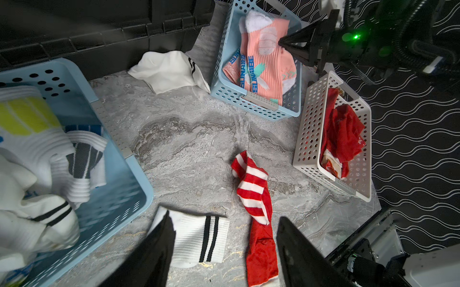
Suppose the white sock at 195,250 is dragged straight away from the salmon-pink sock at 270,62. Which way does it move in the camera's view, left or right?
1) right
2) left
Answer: 2
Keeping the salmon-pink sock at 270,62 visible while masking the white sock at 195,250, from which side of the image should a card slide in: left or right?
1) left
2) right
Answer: 1
